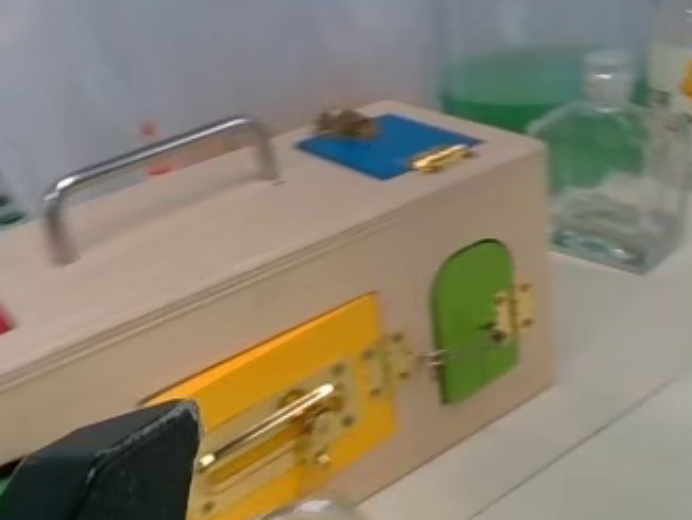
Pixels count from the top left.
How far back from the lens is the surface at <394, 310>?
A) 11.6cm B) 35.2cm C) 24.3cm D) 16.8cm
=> B
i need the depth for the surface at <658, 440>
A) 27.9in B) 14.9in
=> B
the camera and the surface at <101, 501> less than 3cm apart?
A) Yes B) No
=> B
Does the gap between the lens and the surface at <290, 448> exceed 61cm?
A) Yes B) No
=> B
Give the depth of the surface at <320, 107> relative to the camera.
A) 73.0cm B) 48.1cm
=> B
